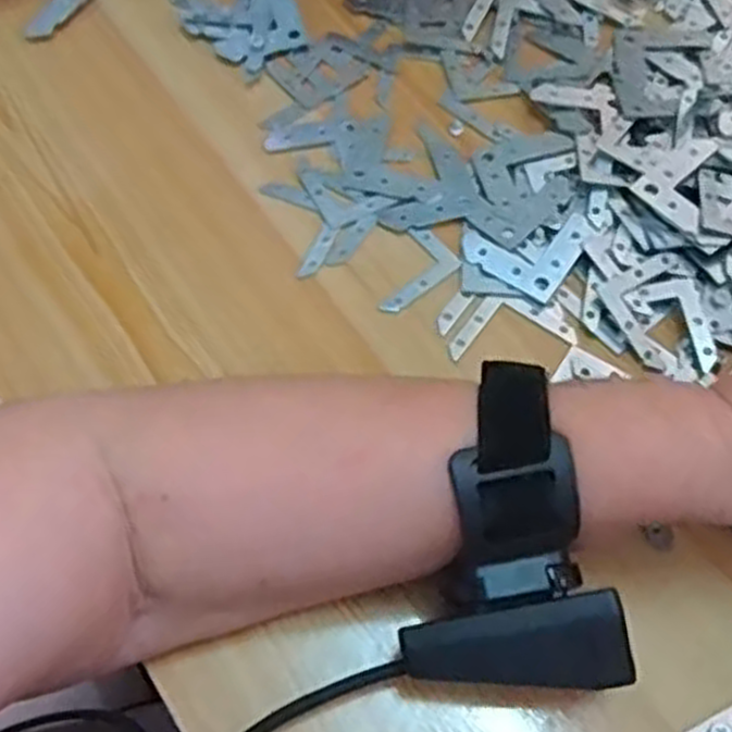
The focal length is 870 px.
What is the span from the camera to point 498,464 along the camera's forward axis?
0.26m

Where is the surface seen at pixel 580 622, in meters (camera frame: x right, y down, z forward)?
(0.064, 0.078, 0.263)

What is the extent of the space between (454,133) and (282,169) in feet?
0.28

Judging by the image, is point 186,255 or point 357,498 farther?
point 186,255

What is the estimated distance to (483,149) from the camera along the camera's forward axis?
413 millimetres

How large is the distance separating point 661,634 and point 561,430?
102mm

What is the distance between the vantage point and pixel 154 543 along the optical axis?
0.842 ft

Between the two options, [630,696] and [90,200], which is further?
[90,200]

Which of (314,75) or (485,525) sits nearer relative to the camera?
(485,525)

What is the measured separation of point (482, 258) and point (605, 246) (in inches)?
2.08

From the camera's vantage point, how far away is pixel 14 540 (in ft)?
0.72

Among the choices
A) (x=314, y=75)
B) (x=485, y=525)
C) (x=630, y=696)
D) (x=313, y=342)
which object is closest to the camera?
(x=485, y=525)

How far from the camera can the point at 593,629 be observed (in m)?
0.26

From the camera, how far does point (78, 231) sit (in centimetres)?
39.1

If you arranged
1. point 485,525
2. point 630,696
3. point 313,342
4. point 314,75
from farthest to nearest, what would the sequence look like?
1. point 314,75
2. point 313,342
3. point 630,696
4. point 485,525

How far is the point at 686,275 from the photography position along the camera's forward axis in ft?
1.23

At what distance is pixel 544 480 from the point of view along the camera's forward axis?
25.5 cm

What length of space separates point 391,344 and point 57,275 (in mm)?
157

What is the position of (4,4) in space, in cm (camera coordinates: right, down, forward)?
(-19.3, -19.3, 46.3)

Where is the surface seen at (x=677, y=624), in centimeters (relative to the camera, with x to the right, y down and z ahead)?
(11.1, 9.3, 31.2)

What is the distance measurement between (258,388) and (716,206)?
22.6 centimetres

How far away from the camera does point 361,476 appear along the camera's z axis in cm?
26.1

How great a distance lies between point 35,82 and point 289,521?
0.30 meters
